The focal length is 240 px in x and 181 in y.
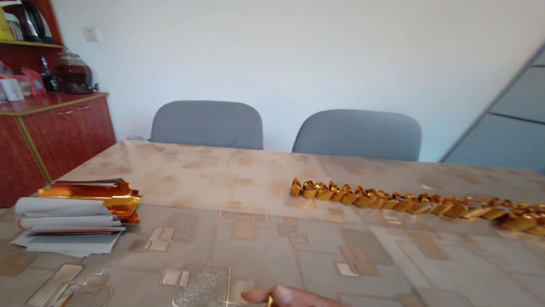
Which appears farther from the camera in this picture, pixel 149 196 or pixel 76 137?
pixel 76 137

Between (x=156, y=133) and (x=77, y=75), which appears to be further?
(x=77, y=75)

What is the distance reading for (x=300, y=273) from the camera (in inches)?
12.58

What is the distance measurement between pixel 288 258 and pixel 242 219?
0.379 ft

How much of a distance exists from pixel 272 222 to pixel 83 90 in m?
1.69

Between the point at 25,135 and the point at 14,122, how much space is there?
80mm

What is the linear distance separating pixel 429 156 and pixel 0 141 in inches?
98.61

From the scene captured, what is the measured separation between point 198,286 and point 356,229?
308mm

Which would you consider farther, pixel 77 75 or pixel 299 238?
pixel 77 75

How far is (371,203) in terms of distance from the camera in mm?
536

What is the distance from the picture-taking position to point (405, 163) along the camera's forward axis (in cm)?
85.6

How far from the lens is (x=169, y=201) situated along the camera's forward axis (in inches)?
16.84

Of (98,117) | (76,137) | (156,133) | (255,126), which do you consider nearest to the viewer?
(156,133)

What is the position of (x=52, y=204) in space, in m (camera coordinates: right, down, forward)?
(-0.315, 0.096, 0.269)

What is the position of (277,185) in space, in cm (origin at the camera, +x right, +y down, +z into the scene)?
(1.0, 10.2, 56.9)

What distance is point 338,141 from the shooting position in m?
0.87

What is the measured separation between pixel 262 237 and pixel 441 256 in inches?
11.01

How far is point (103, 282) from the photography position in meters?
0.23

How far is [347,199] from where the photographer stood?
1.744 feet

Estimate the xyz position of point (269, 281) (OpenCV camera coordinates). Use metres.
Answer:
(-0.003, 0.224, 0.294)

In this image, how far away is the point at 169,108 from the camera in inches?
31.21

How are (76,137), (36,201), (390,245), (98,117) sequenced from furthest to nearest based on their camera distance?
(98,117), (76,137), (390,245), (36,201)

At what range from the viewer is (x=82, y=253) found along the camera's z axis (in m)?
0.26
